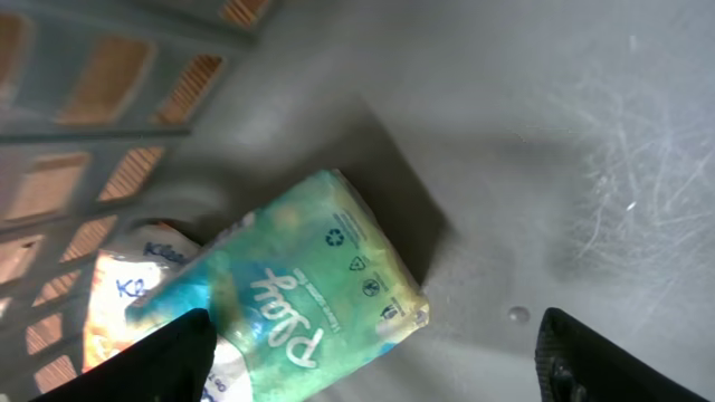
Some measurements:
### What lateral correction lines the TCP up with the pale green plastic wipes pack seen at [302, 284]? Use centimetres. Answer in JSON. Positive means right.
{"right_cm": -1.4}

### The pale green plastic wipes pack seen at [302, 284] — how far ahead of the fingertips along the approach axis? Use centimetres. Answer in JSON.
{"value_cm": 0.6}

